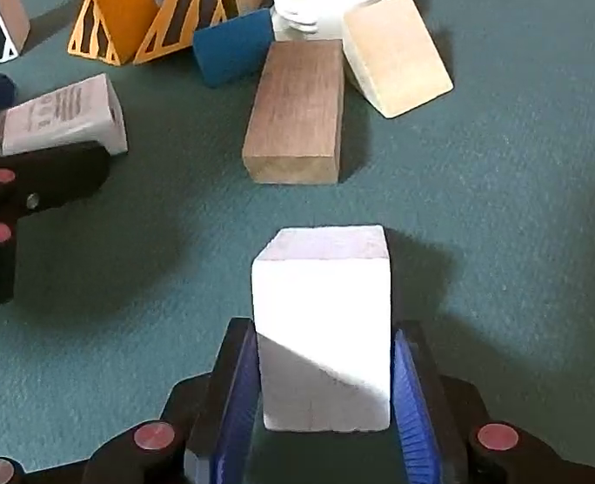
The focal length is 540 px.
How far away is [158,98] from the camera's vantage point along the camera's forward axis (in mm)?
199

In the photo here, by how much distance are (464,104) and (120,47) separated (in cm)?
14.3

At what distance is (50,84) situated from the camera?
218 mm

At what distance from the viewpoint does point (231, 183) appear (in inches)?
6.63

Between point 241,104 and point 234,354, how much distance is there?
0.371 ft

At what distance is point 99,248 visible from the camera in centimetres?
16.0

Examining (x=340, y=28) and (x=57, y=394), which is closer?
(x=57, y=394)

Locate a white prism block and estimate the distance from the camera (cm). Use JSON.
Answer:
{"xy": [324, 328], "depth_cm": 11.1}

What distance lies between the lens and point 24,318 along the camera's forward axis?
0.488 feet

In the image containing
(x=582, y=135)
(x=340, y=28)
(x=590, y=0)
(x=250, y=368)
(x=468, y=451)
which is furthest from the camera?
(x=590, y=0)

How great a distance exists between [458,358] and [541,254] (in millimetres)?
40

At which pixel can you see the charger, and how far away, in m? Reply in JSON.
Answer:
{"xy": [63, 124], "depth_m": 0.166}

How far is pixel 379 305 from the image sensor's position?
109 mm

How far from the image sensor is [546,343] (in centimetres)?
12.4

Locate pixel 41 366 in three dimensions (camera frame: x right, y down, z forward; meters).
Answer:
(-0.073, 0.037, 0.139)

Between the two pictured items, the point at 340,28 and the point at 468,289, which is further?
the point at 340,28

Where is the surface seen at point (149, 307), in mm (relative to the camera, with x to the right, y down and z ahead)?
(-41, 19, 146)

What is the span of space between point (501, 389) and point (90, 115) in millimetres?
148

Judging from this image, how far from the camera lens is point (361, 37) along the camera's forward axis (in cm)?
17.2
